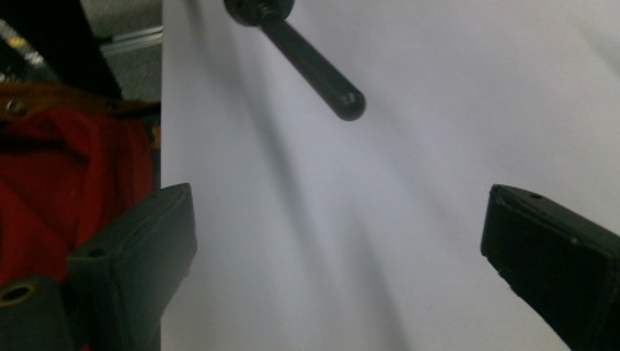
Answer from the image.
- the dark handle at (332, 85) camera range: 114 mm
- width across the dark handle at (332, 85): 10 mm
